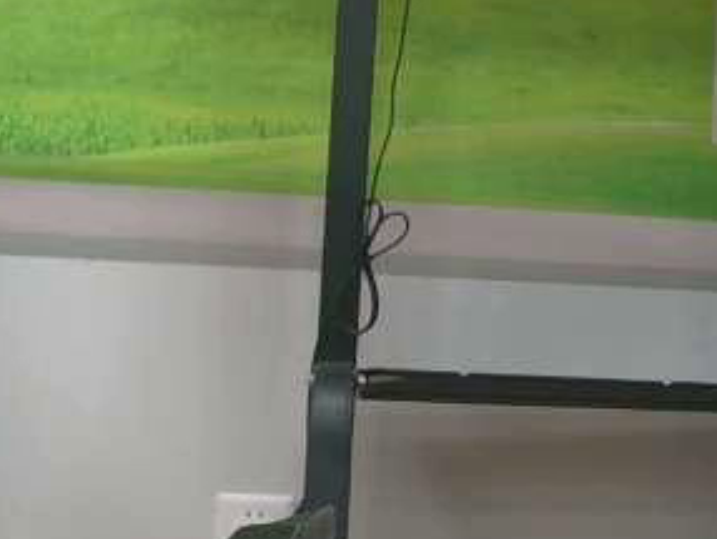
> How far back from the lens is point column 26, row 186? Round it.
46 in
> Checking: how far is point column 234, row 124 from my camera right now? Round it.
46 in
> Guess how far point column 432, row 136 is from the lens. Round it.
45 in
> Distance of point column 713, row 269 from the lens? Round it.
44 in
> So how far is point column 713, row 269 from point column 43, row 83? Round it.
31 in
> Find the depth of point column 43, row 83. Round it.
46 in
